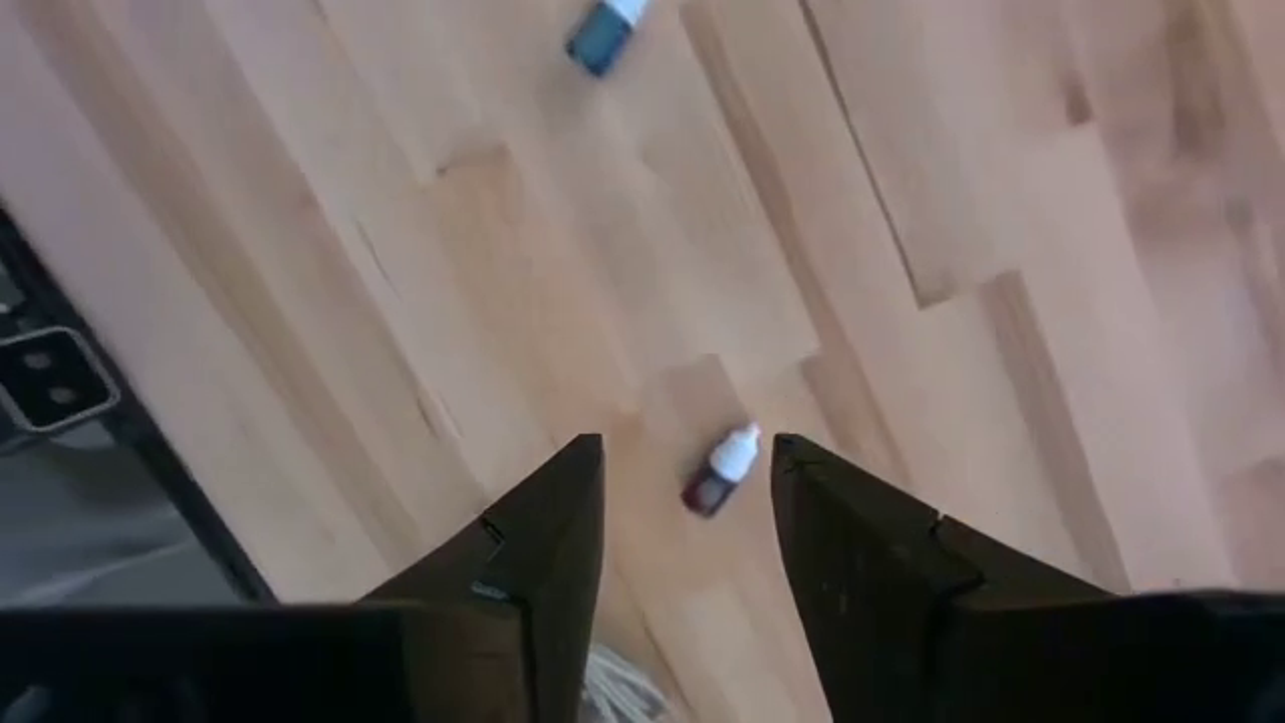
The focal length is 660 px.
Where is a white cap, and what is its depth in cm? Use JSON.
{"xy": [733, 454], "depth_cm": 29.3}
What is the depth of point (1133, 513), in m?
0.30
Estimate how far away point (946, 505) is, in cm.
30.6
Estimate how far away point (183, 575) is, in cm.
36.0
